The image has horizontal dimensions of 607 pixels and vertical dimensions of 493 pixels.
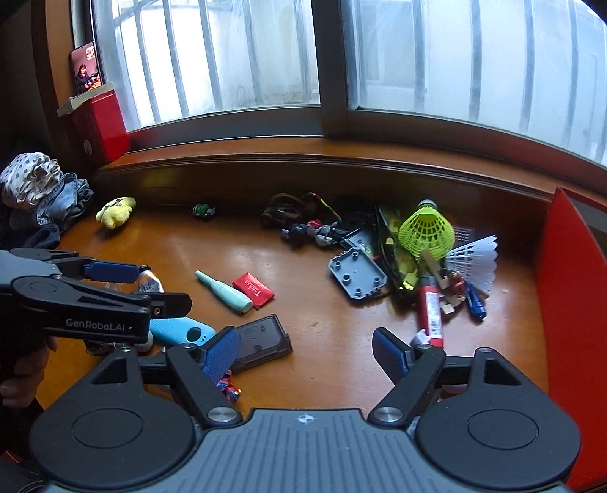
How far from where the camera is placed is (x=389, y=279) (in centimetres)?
30.7

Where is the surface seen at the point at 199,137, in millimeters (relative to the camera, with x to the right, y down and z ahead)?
(-239, -280, 550)

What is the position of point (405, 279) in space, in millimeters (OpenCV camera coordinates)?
(103, 16, 285)

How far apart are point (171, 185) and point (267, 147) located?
20.5cm

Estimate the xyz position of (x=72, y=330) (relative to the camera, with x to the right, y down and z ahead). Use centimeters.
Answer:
(-12.3, 3.4, 10.7)

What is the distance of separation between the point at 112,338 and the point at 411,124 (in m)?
0.445

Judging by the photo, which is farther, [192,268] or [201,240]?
[201,240]

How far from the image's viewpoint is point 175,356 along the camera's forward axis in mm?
81

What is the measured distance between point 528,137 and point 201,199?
1.872 ft

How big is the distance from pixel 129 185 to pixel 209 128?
217mm

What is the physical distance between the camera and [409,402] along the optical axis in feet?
0.202

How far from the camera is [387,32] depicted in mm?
384

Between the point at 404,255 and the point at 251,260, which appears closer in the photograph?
the point at 404,255

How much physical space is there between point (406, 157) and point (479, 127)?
141 millimetres

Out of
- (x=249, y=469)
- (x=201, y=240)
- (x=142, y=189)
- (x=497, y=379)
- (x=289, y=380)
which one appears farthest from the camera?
(x=142, y=189)

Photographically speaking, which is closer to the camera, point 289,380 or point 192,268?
point 289,380

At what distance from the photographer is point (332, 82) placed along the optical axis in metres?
0.370

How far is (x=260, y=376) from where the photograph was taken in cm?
23.4

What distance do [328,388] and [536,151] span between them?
0.457 meters

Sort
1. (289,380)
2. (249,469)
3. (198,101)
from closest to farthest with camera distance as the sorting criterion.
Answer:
(249,469) < (289,380) < (198,101)

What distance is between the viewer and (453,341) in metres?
0.240

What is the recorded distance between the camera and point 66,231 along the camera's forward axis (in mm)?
515

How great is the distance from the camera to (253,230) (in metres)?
0.410
